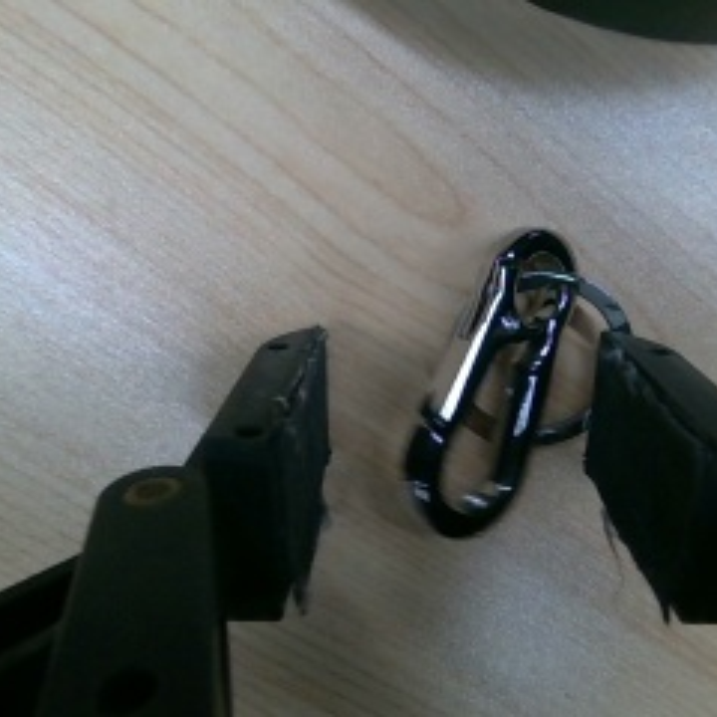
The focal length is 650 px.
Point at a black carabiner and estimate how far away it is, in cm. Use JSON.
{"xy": [494, 327], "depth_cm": 10.3}
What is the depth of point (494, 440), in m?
0.112
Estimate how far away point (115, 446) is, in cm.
10.7
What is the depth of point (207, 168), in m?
0.100
